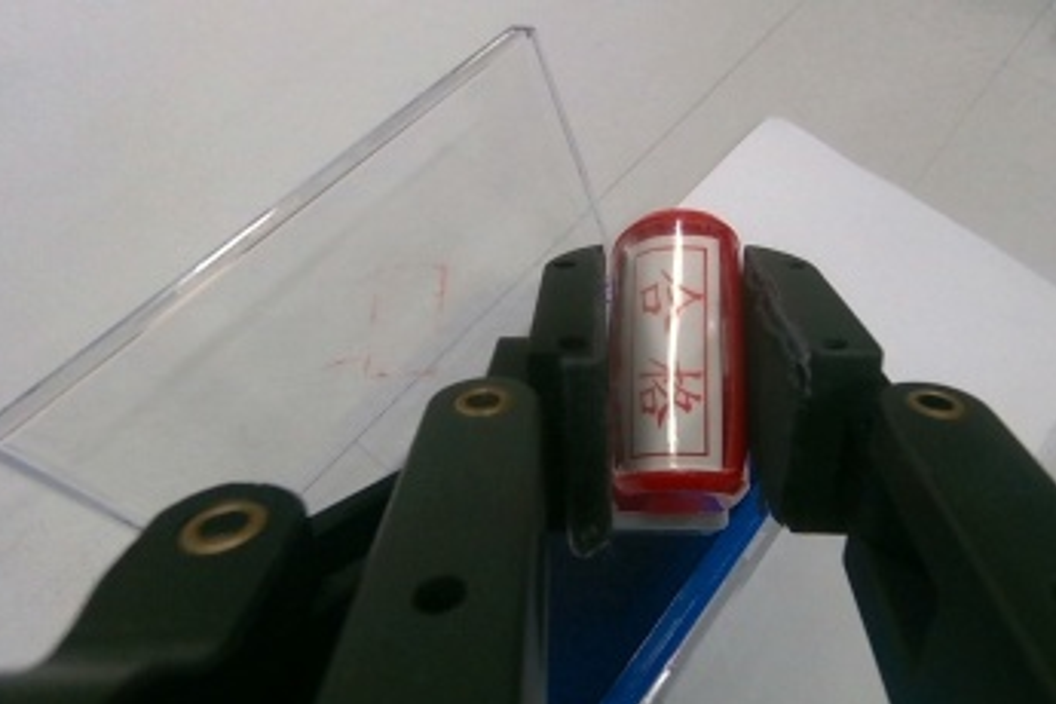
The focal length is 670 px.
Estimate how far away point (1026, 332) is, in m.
0.238
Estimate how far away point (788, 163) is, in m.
0.264
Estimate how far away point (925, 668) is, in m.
0.065
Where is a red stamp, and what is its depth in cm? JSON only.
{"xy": [677, 362], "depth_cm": 10.3}
